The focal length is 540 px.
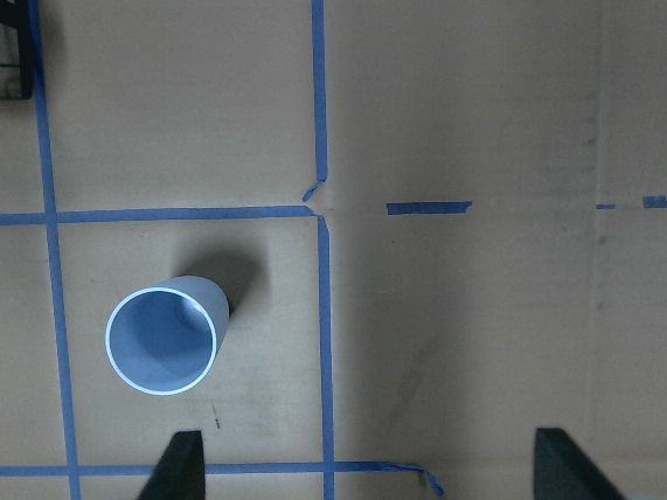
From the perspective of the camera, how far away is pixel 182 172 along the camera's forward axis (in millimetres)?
469

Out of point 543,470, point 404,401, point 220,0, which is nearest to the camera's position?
point 543,470

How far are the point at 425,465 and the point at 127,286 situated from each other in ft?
1.047

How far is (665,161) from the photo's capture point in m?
0.464

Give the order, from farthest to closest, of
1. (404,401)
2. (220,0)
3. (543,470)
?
(404,401)
(220,0)
(543,470)

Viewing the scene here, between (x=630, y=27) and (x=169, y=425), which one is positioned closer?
(x=630, y=27)

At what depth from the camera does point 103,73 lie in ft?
1.498

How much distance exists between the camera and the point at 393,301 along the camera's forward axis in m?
0.485

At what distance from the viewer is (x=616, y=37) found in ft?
1.472

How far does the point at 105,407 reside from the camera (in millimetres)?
503

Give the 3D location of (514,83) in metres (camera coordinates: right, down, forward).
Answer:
(0.153, -0.141, 0.455)

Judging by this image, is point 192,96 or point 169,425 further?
point 169,425

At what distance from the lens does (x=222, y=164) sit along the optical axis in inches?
18.42

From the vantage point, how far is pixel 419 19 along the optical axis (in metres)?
0.448

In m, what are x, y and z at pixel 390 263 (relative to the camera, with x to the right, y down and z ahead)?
(0.051, 0.012, 0.480)

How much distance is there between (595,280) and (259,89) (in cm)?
33.8

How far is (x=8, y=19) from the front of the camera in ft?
1.410

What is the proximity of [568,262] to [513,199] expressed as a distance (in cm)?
7.5

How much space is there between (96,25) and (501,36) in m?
0.341

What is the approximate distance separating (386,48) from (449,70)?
0.057 m

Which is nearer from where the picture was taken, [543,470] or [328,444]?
[543,470]

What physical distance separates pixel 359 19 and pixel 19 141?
0.312 meters

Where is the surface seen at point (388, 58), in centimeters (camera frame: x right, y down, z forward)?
(4.6, -16.1, 45.3)
